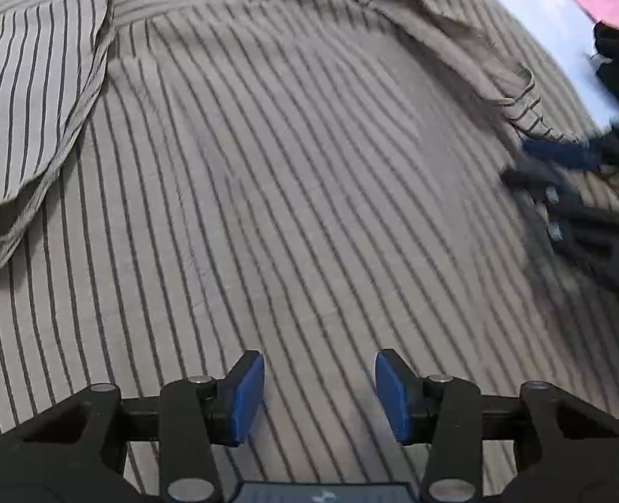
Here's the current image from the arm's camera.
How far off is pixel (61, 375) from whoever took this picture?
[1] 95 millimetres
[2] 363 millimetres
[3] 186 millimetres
3

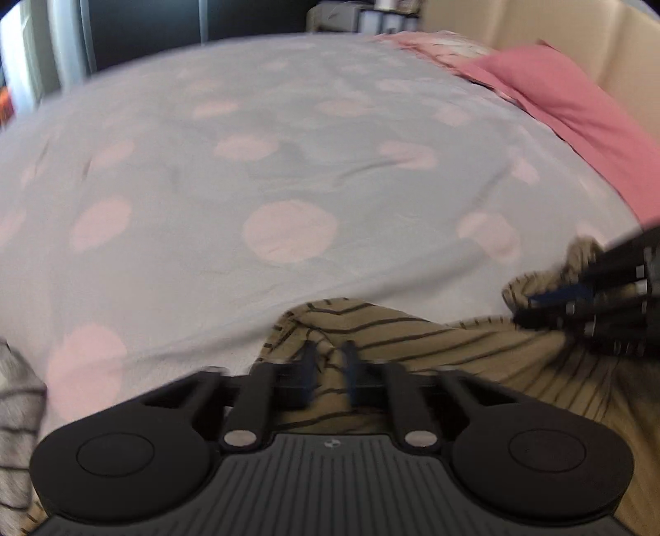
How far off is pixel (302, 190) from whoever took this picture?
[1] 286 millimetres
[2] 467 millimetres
1

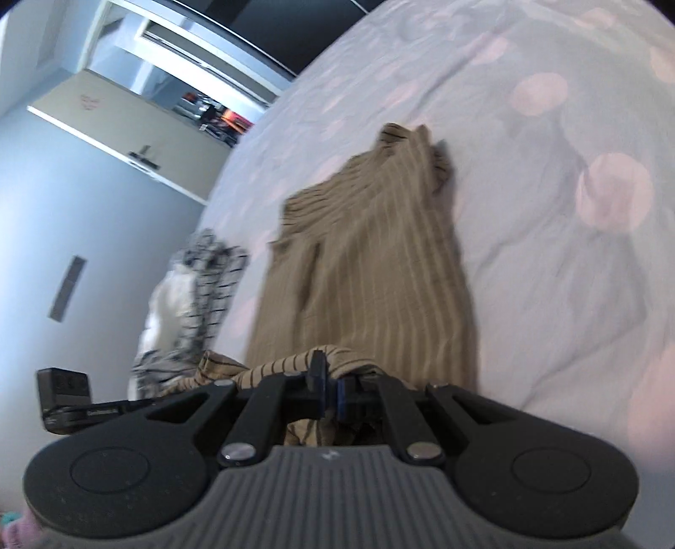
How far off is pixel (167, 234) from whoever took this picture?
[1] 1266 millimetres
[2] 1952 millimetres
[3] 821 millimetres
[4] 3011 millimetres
2

